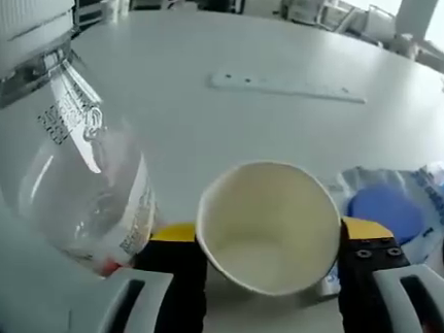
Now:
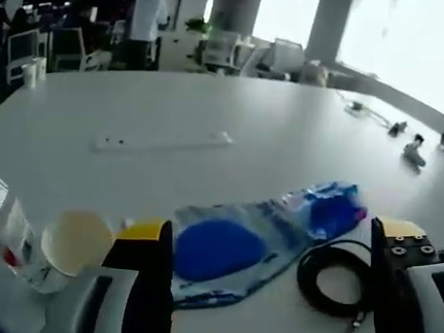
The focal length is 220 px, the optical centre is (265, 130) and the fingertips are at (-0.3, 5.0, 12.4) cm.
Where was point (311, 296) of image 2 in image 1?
out of view
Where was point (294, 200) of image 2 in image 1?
[437, 174]
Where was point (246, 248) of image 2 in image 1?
[411, 220]
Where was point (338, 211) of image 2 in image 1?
out of view
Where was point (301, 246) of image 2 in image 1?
out of view
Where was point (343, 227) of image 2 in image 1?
out of view
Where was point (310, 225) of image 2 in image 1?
out of view
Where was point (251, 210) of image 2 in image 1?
[407, 179]
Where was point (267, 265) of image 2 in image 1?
[426, 239]
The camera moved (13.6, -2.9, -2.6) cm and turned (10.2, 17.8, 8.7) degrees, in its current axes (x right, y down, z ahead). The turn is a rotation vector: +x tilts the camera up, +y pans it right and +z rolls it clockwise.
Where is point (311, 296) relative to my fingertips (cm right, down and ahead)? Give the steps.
Same point in image 1: out of view, so can't triangulate
Estimated depth: about 19.2 cm
Right of the camera: about 5.2 cm
Down from the camera: about 18.8 cm
Offset = (right, down, depth) - fingertips = (5.2, 18.8, 19.2) - (-0.3, 5.0, 12.4) = (5.5, 13.8, 6.8) cm
Between the fingers? no
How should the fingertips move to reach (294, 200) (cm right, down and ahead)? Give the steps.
Same point in image 1: (437, 174)
Lens distortion: too large to triangulate
Estimated depth: about 33.5 cm
Right of the camera: about 4.6 cm
Down from the camera: about 11.2 cm
Offset = (right, down, depth) - fingertips = (4.6, 11.2, 33.5) - (-0.3, 5.0, 12.4) = (4.9, 6.2, 21.1) cm
Between the fingers? no
